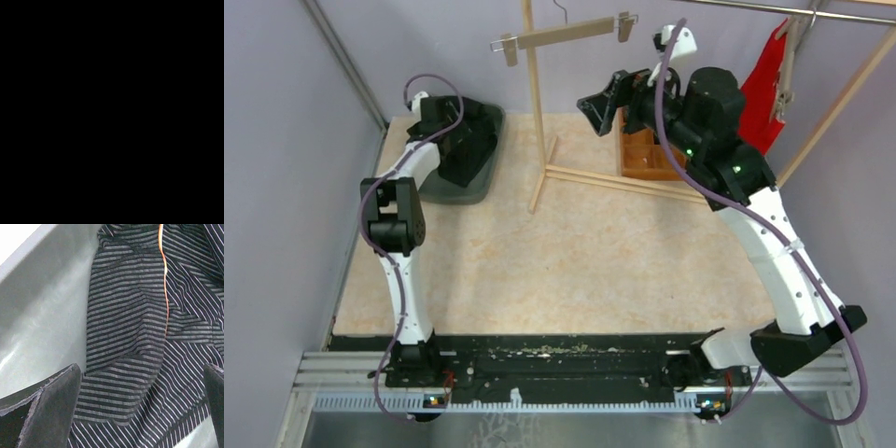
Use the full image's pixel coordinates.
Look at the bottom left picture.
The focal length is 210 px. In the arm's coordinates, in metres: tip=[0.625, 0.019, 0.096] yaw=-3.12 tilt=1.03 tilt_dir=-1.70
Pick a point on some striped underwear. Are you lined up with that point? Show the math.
Striped underwear: at (136, 322)
Going straight down, the gripper lands at: (130, 370)
Offset right in the image ≈ 0.006 m
Offset up in the image ≈ 0.045 m
Image right, in the arm's axes = (cos(yaw), sin(yaw)) = (cos(-3.12), sin(-3.12)) = (-1.000, -0.022)
Image up, in the arm's axes = (-sin(yaw), cos(yaw)) = (0.022, -1.000)
Move = offset right × image right + offset up × image up = 0.006 × (-1.000, -0.022) + 0.045 × (0.022, -1.000) = (-0.005, -0.045) m
Goal = tip + move = (0.625, 0.019) + (-0.005, -0.045) = (0.620, -0.026) m
Distance to move = √((-0.005)² + (-0.045)²) = 0.045 m
Lined up (within 0.02 m)? 0.045 ≥ 0.02, so no
